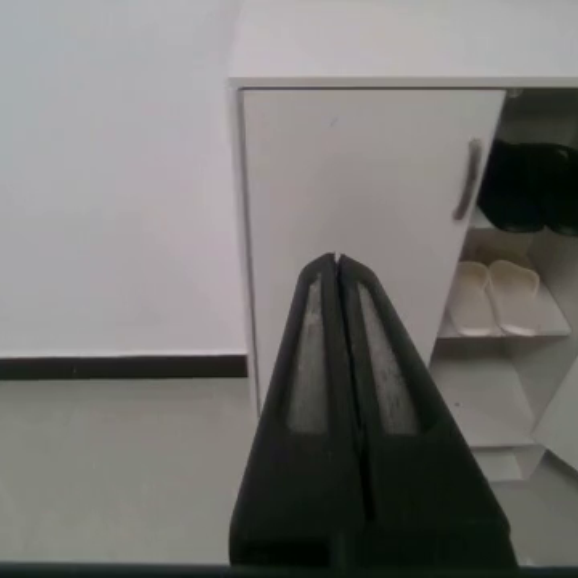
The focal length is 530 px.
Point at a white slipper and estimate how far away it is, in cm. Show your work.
Location: (514, 280)
Edges: (490, 297), (535, 297)
Span in pixels = 535 − 490 = 45 px
True span ≈ 8.3 cm
Depth = focal length × true span ÷ span in pixels = 530 × 8.3 ÷ 45 = 97.8 cm
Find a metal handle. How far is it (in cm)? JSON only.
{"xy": [476, 142], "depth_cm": 56.2}
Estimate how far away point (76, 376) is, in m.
1.261
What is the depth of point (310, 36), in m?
0.575
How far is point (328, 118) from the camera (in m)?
0.531
